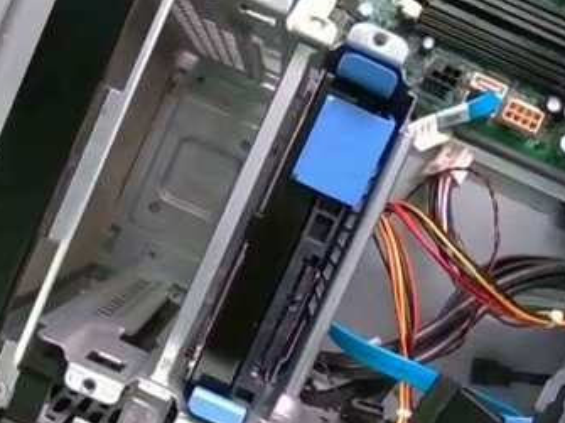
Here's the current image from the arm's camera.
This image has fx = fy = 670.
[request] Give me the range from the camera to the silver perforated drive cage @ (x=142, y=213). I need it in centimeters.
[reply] about 34.4 centimeters
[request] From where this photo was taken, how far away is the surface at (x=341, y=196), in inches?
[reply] about 7.5 inches
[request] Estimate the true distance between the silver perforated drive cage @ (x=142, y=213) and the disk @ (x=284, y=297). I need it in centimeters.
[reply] about 16.7 centimeters
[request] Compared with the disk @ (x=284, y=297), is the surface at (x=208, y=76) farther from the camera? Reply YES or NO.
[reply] YES
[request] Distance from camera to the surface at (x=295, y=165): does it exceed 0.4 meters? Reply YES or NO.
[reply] NO
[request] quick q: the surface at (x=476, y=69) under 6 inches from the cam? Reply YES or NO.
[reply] NO
